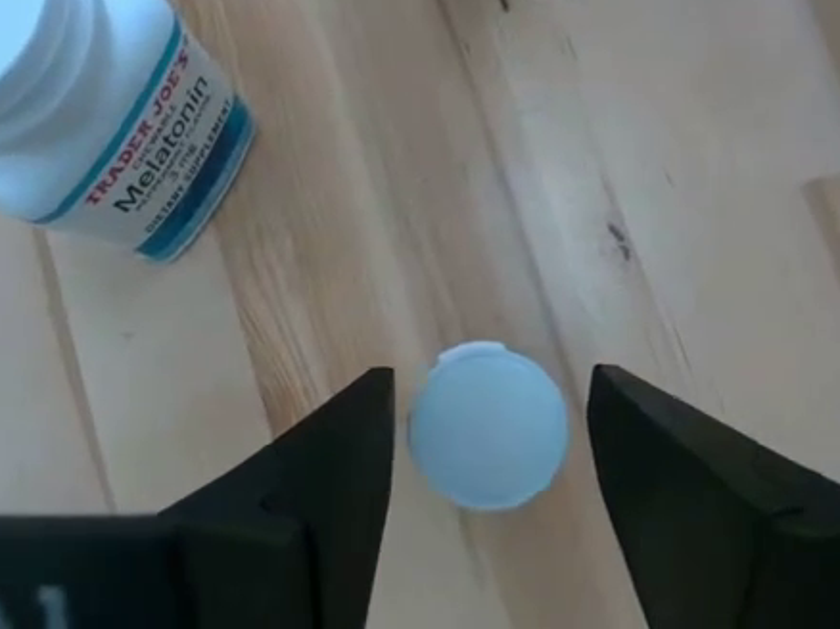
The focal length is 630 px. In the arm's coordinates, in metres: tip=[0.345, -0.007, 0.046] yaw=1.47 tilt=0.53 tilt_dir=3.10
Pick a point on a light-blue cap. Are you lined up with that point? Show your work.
Light-blue cap: pixel (488, 426)
Going straight down, the gripper lands at: (499, 396)
Error right in the image ≈ -0.003 m
Error up in the image ≈ -0.004 m
Image right, in the arm's axes = (cos(yaw), sin(yaw)) = (cos(1.47), sin(1.47)) = (0.101, 0.995)
Image up, in the arm's axes = (-sin(yaw), cos(yaw)) = (-0.995, 0.101)
Move = error right × image right + error up × image up = -0.003 × (0.101, 0.995) + (-0.004) × (-0.995, 0.101) = (0.004, -0.003) m
Goal = tip + move = (0.345, -0.007) + (0.004, -0.003) = (0.349, -0.010) m
Distance to move = √(0.004² + (-0.003)²) = 0.005 m
Lined up (within 0.02 m)? 0.005 < 0.02, so yes
